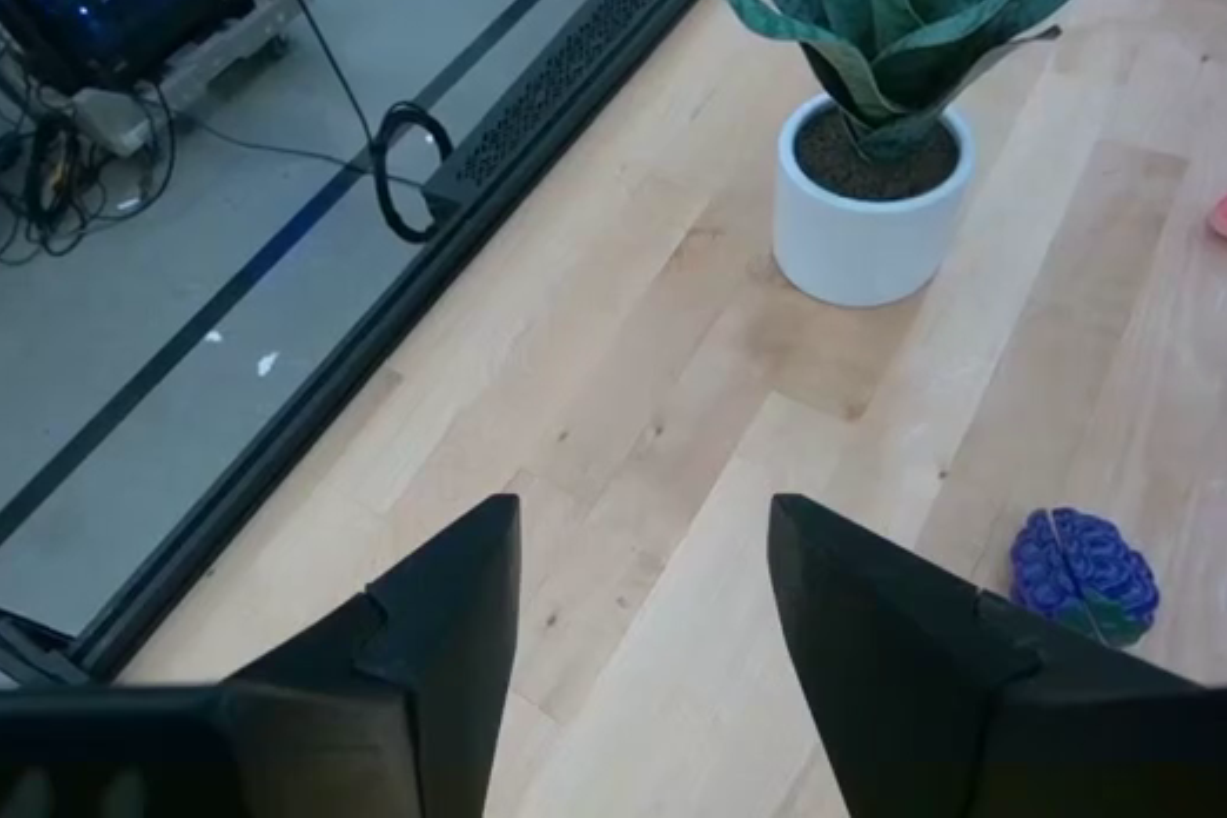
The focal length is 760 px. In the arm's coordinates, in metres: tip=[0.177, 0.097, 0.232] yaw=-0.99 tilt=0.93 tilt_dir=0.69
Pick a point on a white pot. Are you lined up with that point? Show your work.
White pot: pixel (861, 250)
Spot straight below the gripper: (698, 770)
Offset right in the image ~ 0.102 m
Offset up in the image ~ 0.227 m
Image right, in the arm's axes = (cos(yaw), sin(yaw)) = (cos(-0.99), sin(-0.99)) = (0.549, -0.836)
Image up, in the arm's axes = (-sin(yaw), cos(yaw)) = (0.836, 0.549)
Move = offset right * image right + offset up * image up = 0.102 * (0.549, -0.836) + 0.227 * (0.836, 0.549) = (0.246, 0.039) m
Goal = tip + move = (0.177, 0.097) + (0.246, 0.039) = (0.423, 0.136) m
Distance to move = sqrt(0.246**2 + 0.039**2) = 0.249 m
Lined up (within 0.02 m)? 0.249 >= 0.02, so no
